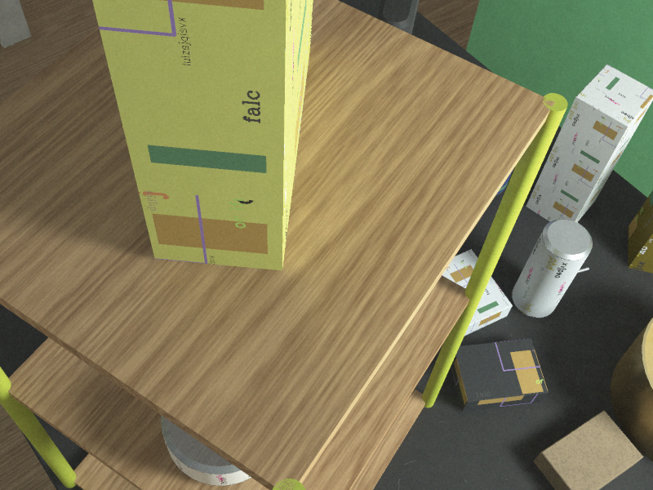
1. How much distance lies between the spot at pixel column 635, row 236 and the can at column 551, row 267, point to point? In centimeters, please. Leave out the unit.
19.9
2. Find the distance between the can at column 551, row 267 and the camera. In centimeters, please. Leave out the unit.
81.2
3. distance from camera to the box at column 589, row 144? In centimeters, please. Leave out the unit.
85.7
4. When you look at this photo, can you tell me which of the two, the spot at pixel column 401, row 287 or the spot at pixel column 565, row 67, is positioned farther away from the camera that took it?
spot at pixel column 565, row 67
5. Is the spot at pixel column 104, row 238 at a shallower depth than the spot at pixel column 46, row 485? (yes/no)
Yes.
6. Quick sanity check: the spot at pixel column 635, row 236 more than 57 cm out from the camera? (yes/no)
Yes.
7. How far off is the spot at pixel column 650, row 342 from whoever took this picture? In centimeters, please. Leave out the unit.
88.6
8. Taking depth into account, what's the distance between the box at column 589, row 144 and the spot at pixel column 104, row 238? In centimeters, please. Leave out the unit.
63.5
